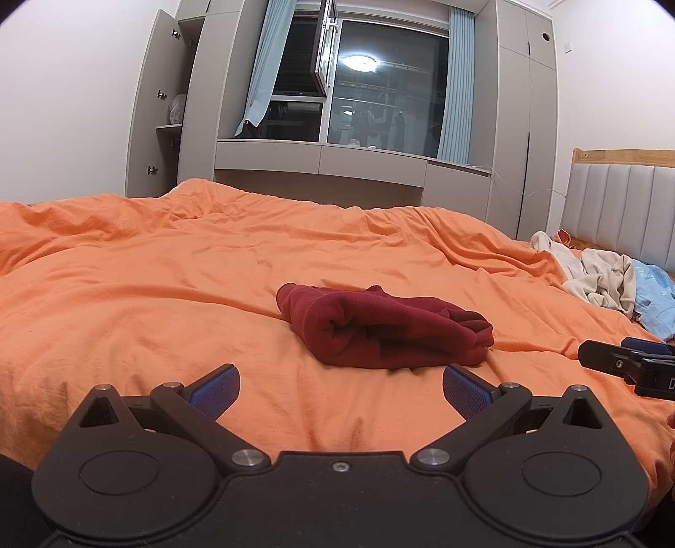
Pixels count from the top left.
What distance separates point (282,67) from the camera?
7 feet.

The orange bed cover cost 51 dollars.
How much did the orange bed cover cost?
51 dollars

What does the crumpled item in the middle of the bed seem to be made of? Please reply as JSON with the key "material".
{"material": "fabric"}

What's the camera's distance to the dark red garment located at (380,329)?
1 foot.

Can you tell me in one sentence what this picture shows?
A black two-fingered gripper faces a bed with an orange cover and a folded dark red cloth on it, with cabinets and a window in the background.

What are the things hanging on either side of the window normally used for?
Blocking light and giving privacy

